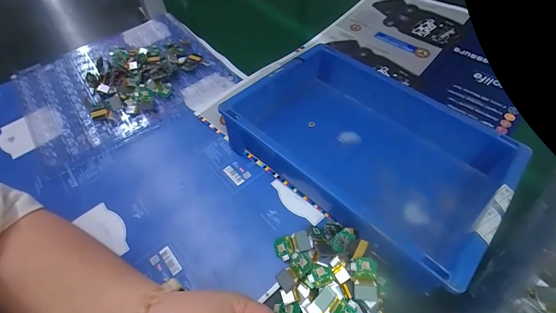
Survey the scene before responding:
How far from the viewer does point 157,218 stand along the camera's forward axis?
0.34 m

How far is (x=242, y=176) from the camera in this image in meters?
0.36

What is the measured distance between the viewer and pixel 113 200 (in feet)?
1.15

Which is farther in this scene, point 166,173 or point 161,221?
point 166,173

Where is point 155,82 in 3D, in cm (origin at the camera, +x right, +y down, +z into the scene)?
(-19.2, -11.5, 44.1)

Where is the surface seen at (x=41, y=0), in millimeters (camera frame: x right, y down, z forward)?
(-765, -504, 914)

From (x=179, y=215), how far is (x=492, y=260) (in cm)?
34.1

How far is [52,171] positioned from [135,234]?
0.15 meters

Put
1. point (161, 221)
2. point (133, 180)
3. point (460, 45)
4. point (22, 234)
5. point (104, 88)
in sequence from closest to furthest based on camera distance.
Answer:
point (22, 234) → point (161, 221) → point (133, 180) → point (104, 88) → point (460, 45)

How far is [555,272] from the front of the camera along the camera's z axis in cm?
25.6

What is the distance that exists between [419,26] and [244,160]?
47.4 centimetres

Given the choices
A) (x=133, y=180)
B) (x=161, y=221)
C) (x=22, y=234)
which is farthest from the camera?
(x=133, y=180)

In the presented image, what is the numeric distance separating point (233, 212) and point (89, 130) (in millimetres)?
255

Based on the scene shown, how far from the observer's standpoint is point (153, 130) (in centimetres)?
41.1

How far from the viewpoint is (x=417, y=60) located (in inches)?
20.81

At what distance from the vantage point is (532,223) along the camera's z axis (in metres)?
0.29

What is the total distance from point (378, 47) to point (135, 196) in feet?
1.66

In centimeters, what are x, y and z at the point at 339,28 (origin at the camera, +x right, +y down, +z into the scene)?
(12.9, -26.7, 58.9)

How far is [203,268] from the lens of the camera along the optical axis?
30.3 cm

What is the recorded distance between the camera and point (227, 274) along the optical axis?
299 mm

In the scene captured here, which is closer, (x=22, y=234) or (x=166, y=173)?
(x=22, y=234)

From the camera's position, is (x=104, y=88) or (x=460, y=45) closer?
(x=104, y=88)

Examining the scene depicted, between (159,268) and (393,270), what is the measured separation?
250 mm
